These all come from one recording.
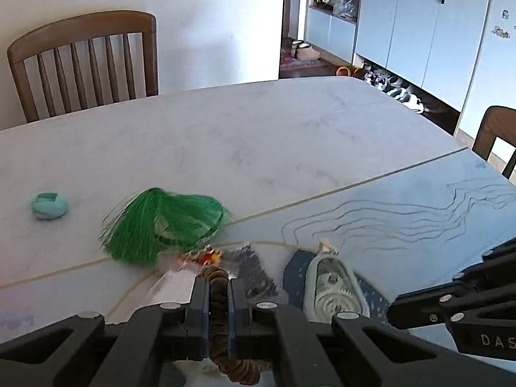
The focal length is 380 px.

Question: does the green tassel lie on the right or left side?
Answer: Left.

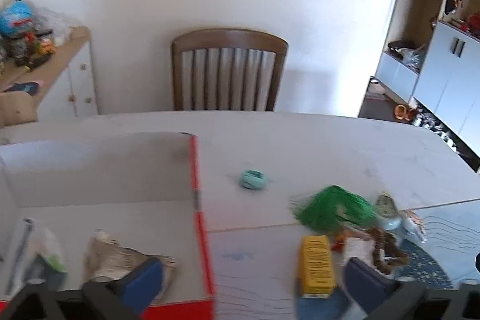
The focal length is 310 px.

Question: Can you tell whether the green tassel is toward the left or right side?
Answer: Right.

